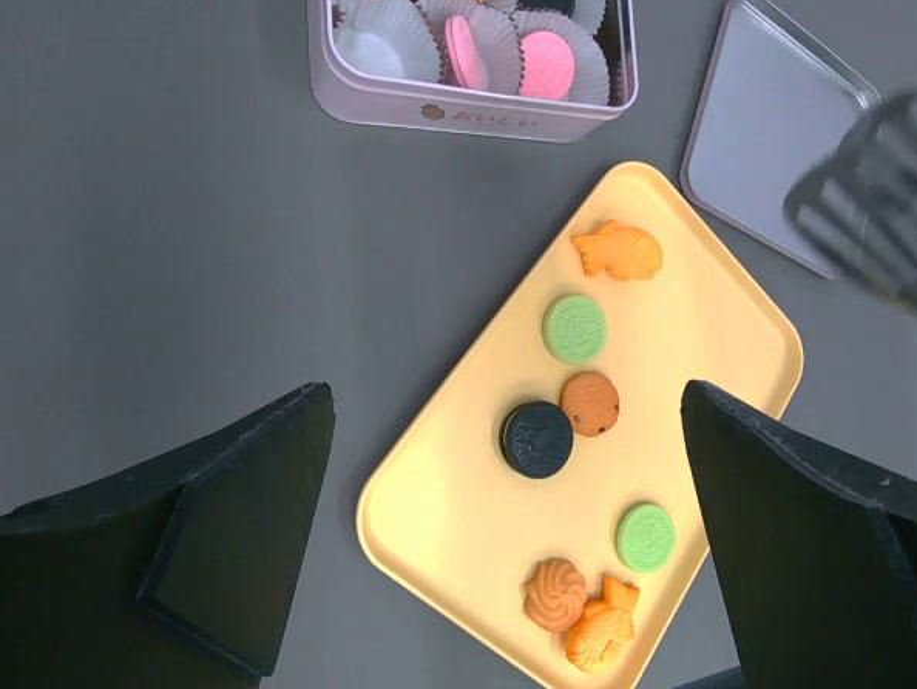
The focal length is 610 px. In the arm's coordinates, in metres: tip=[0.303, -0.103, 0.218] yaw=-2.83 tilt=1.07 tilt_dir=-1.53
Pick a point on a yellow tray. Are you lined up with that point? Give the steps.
Yellow tray: at (454, 526)
Where the gripper would land if lowered straight down: (353, 400)
Offset right in the picture ≈ 0.059 m
Offset up in the picture ≈ -0.071 m
Picture right, in the arm's axes = (cos(yaw), sin(yaw)) = (cos(-2.83), sin(-2.83)) = (-0.952, -0.307)
Picture up, in the arm's axes = (-sin(yaw), cos(yaw)) = (0.307, -0.952)
Move = offset right × picture right + offset up × picture up = 0.059 × (-0.952, -0.307) + (-0.071) × (0.307, -0.952) = (-0.078, 0.049) m
New position = tip + move = (0.303, -0.103) + (-0.078, 0.049) = (0.225, -0.054) m
Length of the move = √((-0.078)² + 0.049²) = 0.092 m
Lined up (within 0.02 m)? 0.092 ≥ 0.02, so no
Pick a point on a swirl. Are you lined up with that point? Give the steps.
Swirl: at (558, 587)
Where the gripper would land if lowered straight down: (353, 400)
Offset right in the picture ≈ 0.122 m
Offset up in the picture ≈ -0.111 m
Picture right, in the arm's axes = (cos(yaw), sin(yaw)) = (cos(-2.83), sin(-2.83)) = (-0.952, -0.307)
Picture up, in the arm's axes = (-sin(yaw), cos(yaw)) = (0.307, -0.952)
Move = offset right × picture right + offset up × picture up = 0.122 × (-0.952, -0.307) + (-0.111) × (0.307, -0.952) = (-0.150, 0.068) m
New position = tip + move = (0.303, -0.103) + (-0.150, 0.068) = (0.153, -0.035) m
Length of the move = √((-0.150)² + 0.068²) = 0.165 m
Lined up (within 0.02 m)? 0.165 ≥ 0.02, so no
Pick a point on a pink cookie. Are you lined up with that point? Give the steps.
Pink cookie: at (550, 64)
Where the gripper would land if lowered straight down: (353, 400)
Offset right in the picture ≈ 0.108 m
Offset up in the picture ≈ 0.207 m
Picture right, in the arm's axes = (cos(yaw), sin(yaw)) = (cos(-2.83), sin(-2.83)) = (-0.952, -0.307)
Picture up, in the arm's axes = (-sin(yaw), cos(yaw)) = (0.307, -0.952)
Move = offset right × picture right + offset up × picture up = 0.108 × (-0.952, -0.307) + 0.207 × (0.307, -0.952) = (-0.039, -0.230) m
New position = tip + move = (0.303, -0.103) + (-0.039, -0.230) = (0.264, -0.333) m
Length of the move = √((-0.039)² + (-0.230)²) = 0.233 m
Lined up (within 0.02 m)? 0.233 ≥ 0.02, so no
